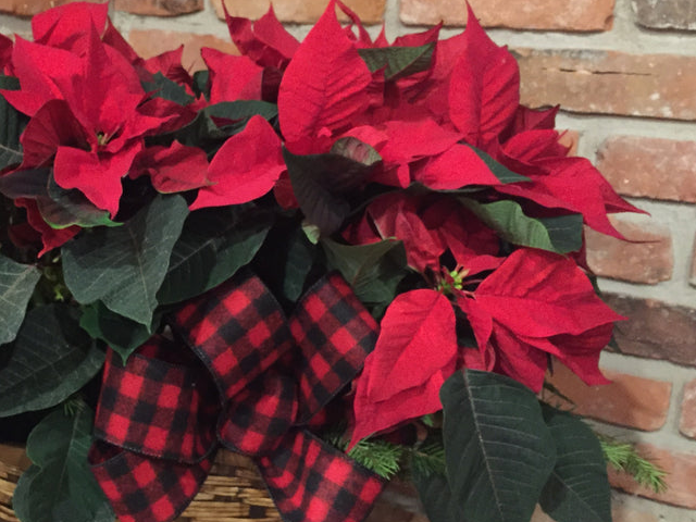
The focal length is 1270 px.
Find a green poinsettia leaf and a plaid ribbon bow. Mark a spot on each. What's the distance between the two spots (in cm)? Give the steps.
Green poinsettia leaf: at (62, 496), depth ≈ 85.1 cm
Plaid ribbon bow: at (238, 409), depth ≈ 85.3 cm
Offset in the image plane ≈ 13.2 cm
Depth offset = 85.3 - 85.1 = 0.2 cm
Straight-line distance = sqrt(offset in the image plane^2 + depth offset^2) = sqrt(13.2^2 + 0.2^2) = 13.2 cm
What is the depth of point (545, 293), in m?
0.809
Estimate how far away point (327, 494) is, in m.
0.856
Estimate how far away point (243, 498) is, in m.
0.903
